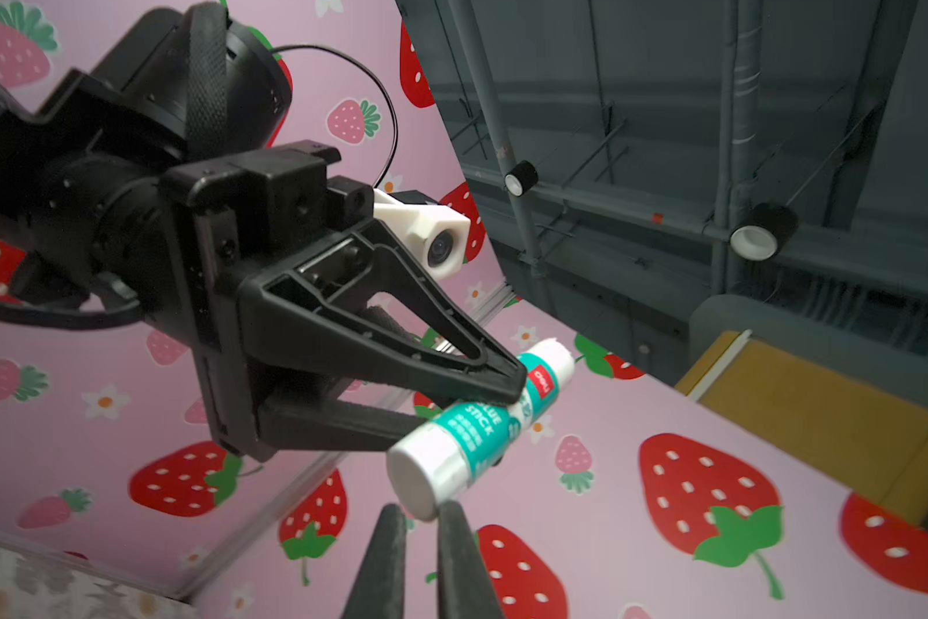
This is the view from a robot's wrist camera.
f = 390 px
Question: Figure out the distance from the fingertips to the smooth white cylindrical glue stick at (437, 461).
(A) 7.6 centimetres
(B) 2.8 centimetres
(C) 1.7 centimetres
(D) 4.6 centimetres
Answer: C

